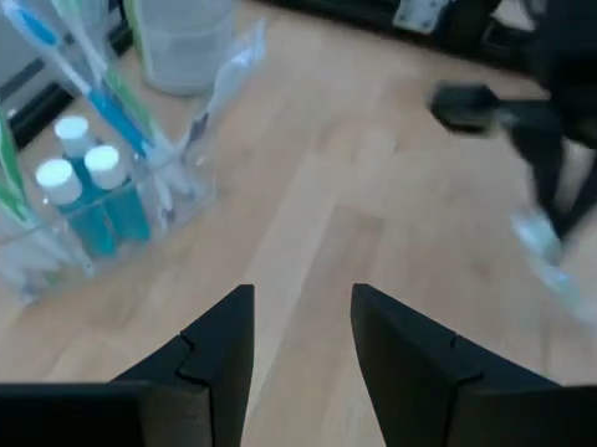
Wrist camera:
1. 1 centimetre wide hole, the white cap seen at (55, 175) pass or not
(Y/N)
N.
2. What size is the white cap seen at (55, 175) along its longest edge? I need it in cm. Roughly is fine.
3 centimetres.
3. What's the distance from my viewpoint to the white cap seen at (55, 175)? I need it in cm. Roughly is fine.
25 centimetres.
